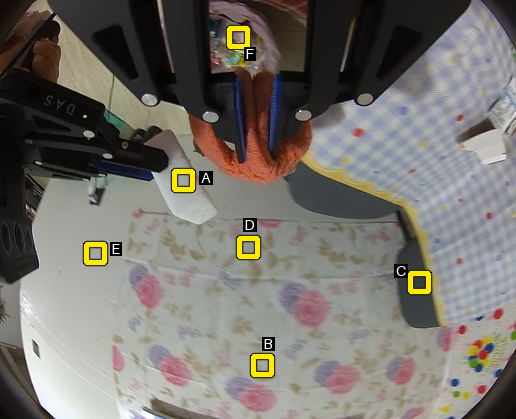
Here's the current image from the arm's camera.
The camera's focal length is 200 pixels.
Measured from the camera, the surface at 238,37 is 14.4 in away.
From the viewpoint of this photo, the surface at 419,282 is 14.2 in away.
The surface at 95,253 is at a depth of 22.9 in.
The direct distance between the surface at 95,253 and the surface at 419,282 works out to 43.5 in.
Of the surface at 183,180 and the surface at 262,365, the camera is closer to the surface at 183,180.
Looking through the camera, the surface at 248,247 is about 23.5 in away.
